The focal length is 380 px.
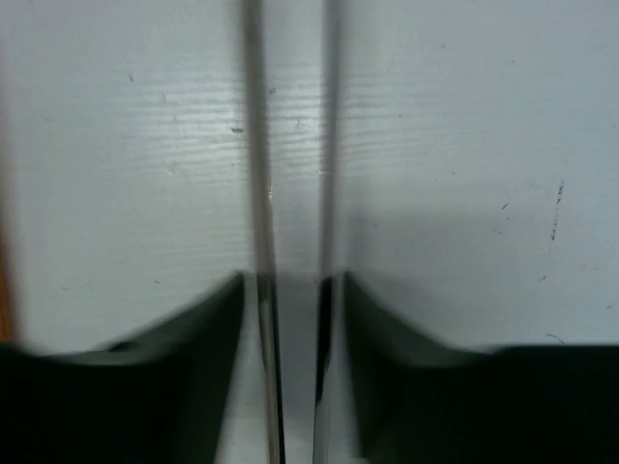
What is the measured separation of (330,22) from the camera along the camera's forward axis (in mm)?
156

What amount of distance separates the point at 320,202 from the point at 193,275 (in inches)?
2.62

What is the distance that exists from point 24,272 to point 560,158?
245mm

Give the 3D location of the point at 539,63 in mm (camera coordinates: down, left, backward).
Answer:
(-72, -95, -155)

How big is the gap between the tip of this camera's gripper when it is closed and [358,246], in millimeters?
35

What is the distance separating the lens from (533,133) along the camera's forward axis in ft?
0.519

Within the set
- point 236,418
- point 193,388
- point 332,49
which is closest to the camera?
point 193,388

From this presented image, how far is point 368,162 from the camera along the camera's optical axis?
163 millimetres

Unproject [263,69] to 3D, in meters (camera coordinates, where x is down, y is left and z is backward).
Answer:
(-0.071, 0.020, -0.159)

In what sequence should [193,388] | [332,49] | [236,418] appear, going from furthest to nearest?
[236,418] > [332,49] > [193,388]

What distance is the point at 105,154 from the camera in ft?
0.547

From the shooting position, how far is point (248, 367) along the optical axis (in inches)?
6.98

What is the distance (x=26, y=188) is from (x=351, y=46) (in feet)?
0.516

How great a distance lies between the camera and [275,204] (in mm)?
166

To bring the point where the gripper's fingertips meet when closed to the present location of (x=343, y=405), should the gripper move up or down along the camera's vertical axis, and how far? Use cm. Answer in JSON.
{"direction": "down", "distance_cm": 6.2}

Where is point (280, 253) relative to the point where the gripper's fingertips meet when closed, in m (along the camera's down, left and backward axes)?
(-0.009, 0.007, -0.020)

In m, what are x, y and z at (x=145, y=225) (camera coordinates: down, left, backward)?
(-0.005, 0.074, -0.170)

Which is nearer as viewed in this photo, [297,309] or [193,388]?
[193,388]

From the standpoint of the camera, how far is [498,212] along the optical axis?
163mm

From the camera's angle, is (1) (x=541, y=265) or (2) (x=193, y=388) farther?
(1) (x=541, y=265)

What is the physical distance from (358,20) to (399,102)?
0.038m

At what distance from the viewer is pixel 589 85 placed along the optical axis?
0.155m

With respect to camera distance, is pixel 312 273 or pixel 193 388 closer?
pixel 193 388

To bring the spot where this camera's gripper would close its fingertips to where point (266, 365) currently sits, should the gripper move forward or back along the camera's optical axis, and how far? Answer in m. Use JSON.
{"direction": "forward", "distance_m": 0.027}

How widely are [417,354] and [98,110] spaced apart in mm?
165

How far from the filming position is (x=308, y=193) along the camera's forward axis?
0.542ft
